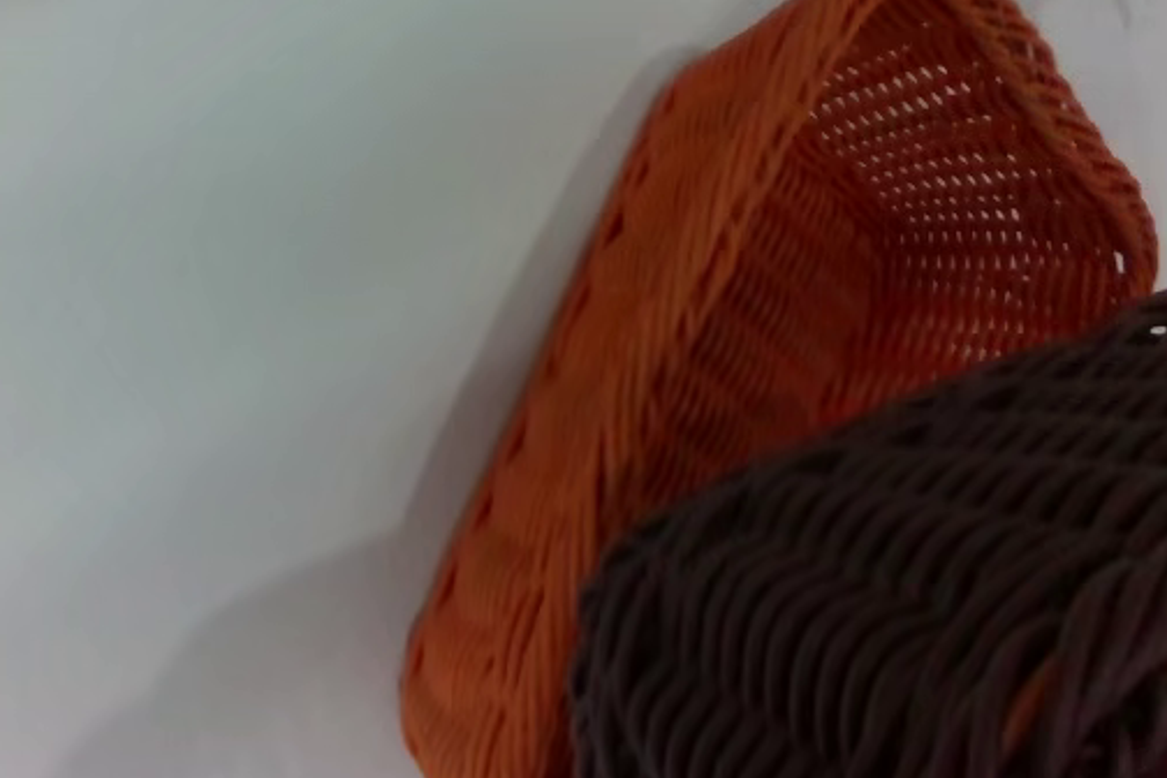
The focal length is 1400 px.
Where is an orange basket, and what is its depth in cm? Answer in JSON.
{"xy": [799, 297], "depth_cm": 49.0}
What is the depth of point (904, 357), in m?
0.510
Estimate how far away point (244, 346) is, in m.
0.364
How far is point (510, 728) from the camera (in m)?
0.315
